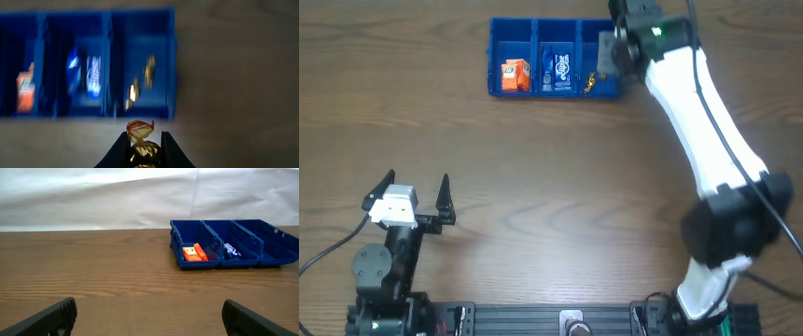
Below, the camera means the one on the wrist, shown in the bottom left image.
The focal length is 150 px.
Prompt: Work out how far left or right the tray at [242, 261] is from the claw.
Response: 22.4 centimetres right

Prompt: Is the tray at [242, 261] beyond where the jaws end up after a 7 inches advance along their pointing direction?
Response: Yes

